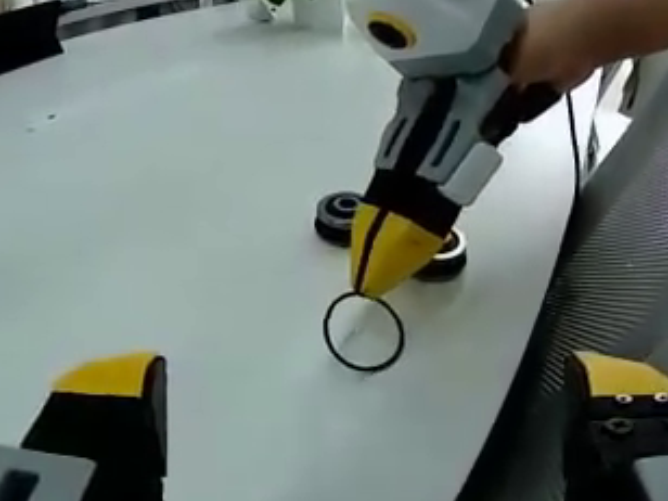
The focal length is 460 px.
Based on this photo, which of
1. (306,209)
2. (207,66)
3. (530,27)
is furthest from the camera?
(207,66)

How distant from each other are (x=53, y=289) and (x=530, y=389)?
11.66 inches

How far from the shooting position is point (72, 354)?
0.742 ft

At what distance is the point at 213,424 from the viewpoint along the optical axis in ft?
0.665

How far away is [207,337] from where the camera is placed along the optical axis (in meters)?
0.246

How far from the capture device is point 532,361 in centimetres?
24.9

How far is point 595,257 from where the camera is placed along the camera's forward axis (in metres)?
0.293

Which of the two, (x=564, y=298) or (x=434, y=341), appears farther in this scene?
(x=564, y=298)

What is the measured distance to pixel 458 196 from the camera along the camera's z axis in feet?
0.700

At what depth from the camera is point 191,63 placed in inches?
27.56

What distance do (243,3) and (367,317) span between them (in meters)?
1.390

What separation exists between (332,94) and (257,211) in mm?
284

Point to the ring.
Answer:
(363, 332)

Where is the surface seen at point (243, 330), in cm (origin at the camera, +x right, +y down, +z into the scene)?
(-5.0, 4.6, 25.1)

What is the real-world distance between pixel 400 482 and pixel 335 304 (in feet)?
0.377

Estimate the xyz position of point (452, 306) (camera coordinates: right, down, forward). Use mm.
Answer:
(69, 35, 265)

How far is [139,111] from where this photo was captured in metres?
0.517

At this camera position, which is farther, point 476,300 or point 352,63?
point 352,63
